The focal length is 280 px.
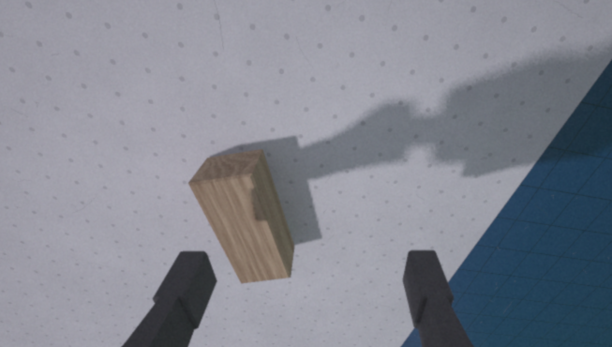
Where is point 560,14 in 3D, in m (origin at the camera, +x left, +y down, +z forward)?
(-0.102, -0.063, 0.104)

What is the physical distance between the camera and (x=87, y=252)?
193 millimetres

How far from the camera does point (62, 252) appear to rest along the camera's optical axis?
194mm

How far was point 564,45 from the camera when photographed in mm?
109

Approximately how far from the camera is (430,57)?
117 mm

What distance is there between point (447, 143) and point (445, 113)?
0.051 feet

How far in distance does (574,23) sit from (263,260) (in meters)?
0.173

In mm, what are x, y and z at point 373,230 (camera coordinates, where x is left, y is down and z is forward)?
(-43, 35, 168)

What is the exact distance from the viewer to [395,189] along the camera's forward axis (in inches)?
5.99

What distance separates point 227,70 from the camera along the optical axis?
0.417 ft

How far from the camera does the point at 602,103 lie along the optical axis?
0.395 feet

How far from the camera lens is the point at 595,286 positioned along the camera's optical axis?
0.184 m
